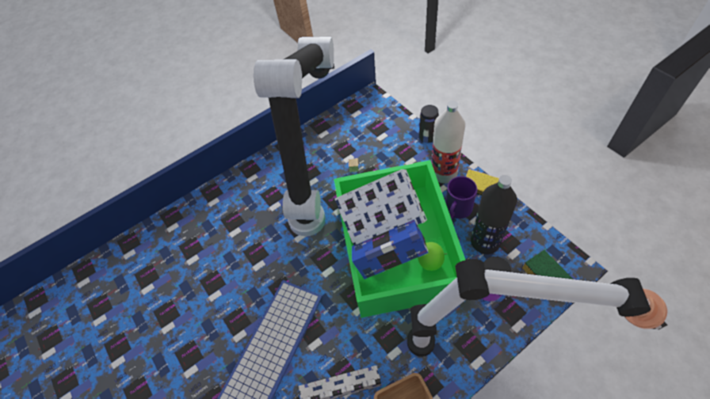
### What's the distance to the bottle seen at (494, 216) from the camera position?
Roughly 1.15 m

### what is distance of the box seen at (341, 385) to the camera
Roughly 1.11 m

### Give the range difference of the surface at (623, 320) relative to the surface at (55, 331).
Roughly 0.54 m

### In three-dimensional space, how far apart are the surface at (375, 172) and the box seen at (341, 385)?
Roughly 0.61 m

### What depth would a depth sensor at the camera report for the surface at (378, 234)?
Roughly 1.24 m

### How far is the bottle seen at (494, 216) to the surface at (382, 307)?
Roughly 0.38 m

